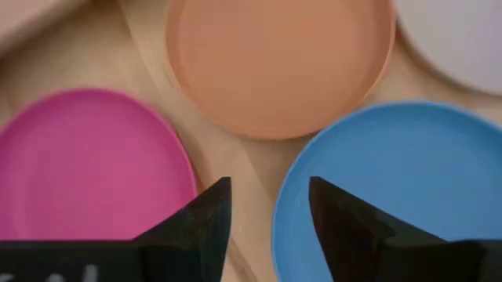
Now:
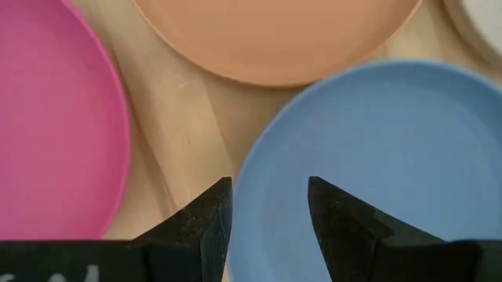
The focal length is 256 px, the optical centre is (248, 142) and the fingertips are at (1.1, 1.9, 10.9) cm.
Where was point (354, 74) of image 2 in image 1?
[350, 120]
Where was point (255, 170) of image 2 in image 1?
[289, 202]
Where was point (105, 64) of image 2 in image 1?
[171, 135]
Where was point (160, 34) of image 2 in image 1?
[202, 112]
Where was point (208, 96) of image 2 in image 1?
[246, 153]
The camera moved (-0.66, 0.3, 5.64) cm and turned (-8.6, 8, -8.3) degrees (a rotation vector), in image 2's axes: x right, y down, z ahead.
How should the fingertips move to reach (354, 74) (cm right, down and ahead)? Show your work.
Match in image 1: (350, 120)
Lens distortion: small
With the camera's turn undone = (350, 120) rotated by (8.6, -8, 8.3) degrees = (317, 95)
Disparity in x = 317 - 354 = -37 px
Pixels from centre = 317 - 248 = 69 px
Depth = (focal length * move right - pixels from centre * move ahead) / disparity = (256 * (-0.66) - 69 * 5.64) / (-37) = (-168.96 - 389.16) / (-37) = -558.12 / (-37) = 15.1 cm
Right of the camera = (x - centre x) * depth / focal length = (354 - 248) * 15.1 / 256 = 6.3 cm
Down from the camera = (y - centre y) * depth / focal length = (74 - 142) * 15.1 / 256 = -4.0 cm
Offset = (right, down, depth) - fingertips = (6.3, -4.0, 15.1) - (1.1, 1.9, 10.9) = (5.2, -5.9, 4.2) cm
Between the fingers? no
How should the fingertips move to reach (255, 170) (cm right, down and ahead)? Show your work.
Match in image 1: (289, 202)
Lens distortion: small
With the camera's turn undone = (289, 202) rotated by (8.6, -8, 8.3) degrees = (246, 165)
Disparity in x = 246 - 255 = -9 px, too small to triangulate
Estimated depth ~ 16.0 cm
Right of the camera = (x - centre x) * depth / focal length = (255 - 248) * 16.0 / 256 = 0.4 cm
Down from the camera = (y - centre y) * depth / focal length = (170 - 142) * 16.0 / 256 = 1.8 cm
Offset = (right, down, depth) - fingertips = (0.4, 1.8, 16.0) - (1.1, 1.9, 10.9) = (-0.7, -0.1, 5.1) cm
Between the fingers? no
